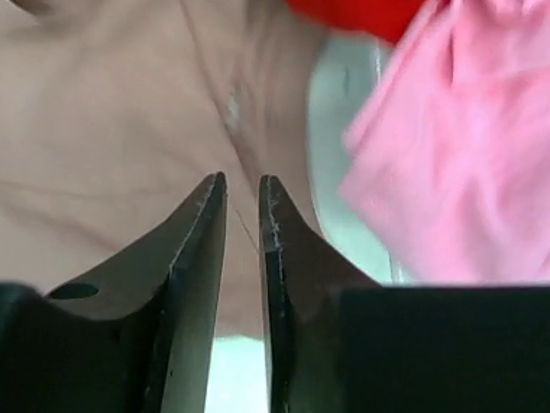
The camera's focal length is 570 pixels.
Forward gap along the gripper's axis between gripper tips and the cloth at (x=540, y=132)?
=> 4.3 cm
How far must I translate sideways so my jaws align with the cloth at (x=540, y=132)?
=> right 10.3 cm
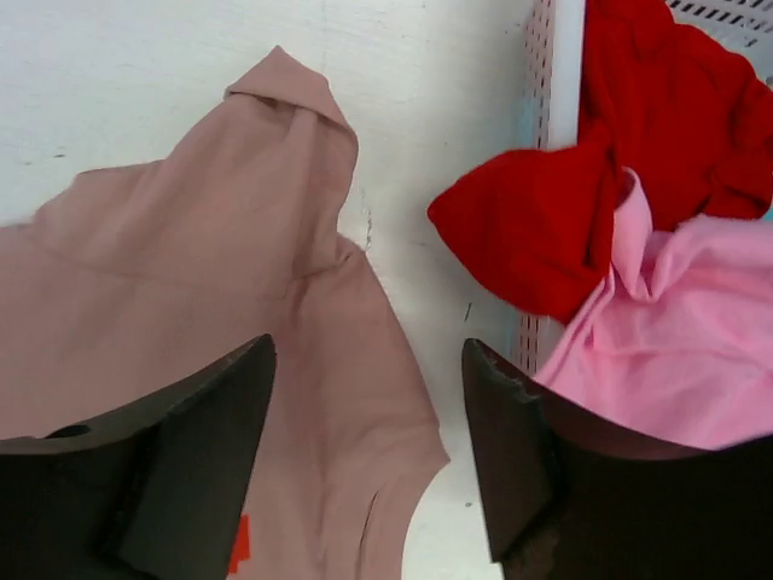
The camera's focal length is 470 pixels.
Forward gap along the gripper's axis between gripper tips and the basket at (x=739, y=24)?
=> 26.4 cm
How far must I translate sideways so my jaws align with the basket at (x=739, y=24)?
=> right 24.4 cm
